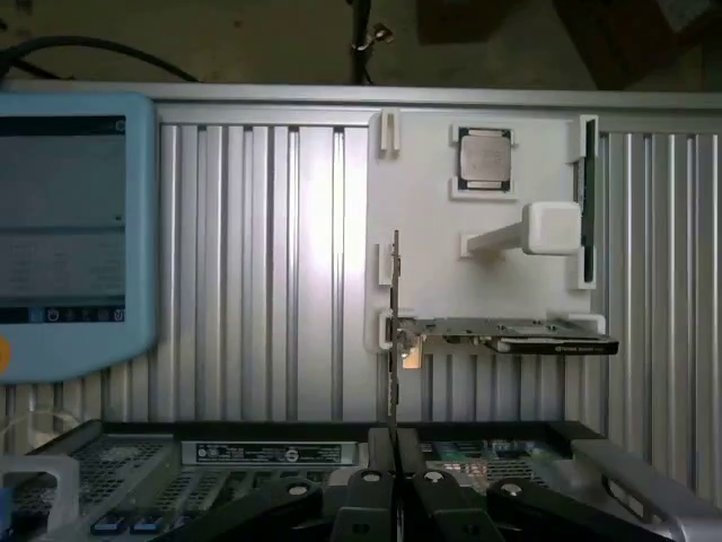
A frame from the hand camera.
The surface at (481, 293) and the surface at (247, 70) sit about 112 centimeters from each other.
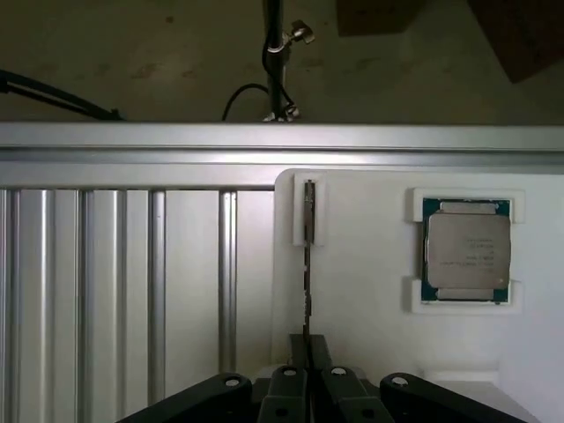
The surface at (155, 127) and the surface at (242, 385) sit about 15 centimeters from each other.
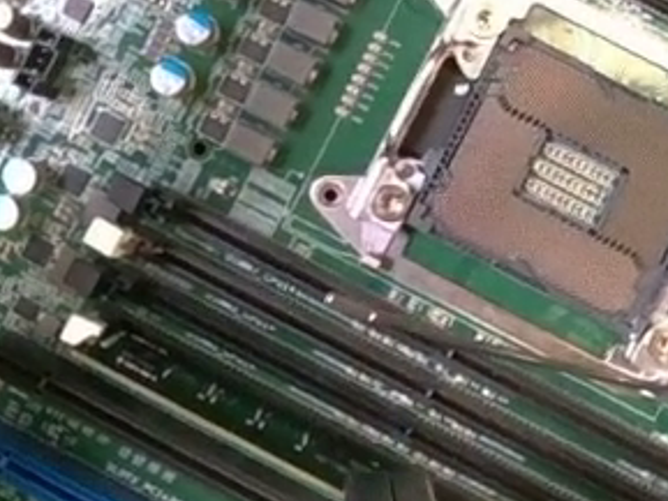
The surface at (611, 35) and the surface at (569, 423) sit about 9 centimeters from each other.
